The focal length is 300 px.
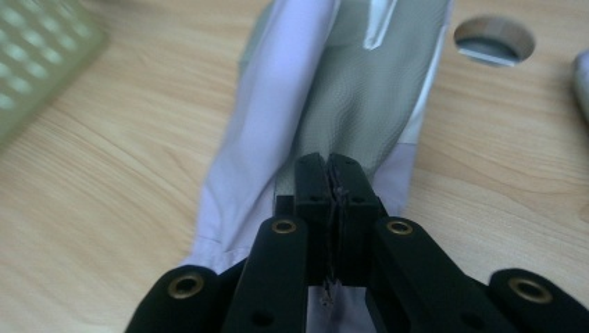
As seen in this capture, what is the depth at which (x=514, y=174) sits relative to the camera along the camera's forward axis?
0.16 metres

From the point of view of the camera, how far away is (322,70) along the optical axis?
0.488ft

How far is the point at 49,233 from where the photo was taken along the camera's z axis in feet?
0.58

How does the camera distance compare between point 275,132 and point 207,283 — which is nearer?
point 207,283

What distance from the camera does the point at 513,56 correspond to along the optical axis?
204 mm

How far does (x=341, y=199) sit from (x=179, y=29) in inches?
9.20

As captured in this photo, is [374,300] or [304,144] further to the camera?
[304,144]

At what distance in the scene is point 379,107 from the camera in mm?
142

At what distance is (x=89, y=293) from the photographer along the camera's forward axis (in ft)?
0.52

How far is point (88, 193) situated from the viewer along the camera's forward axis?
0.18m

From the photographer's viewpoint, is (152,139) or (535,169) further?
(152,139)

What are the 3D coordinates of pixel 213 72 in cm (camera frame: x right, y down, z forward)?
(-6.0, -6.9, 22.2)

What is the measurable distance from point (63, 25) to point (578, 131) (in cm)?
33.9

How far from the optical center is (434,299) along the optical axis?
0.05m

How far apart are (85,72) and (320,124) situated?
0.21m

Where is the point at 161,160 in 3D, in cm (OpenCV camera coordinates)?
(-8.4, -0.4, 19.1)

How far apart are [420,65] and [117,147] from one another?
0.619ft
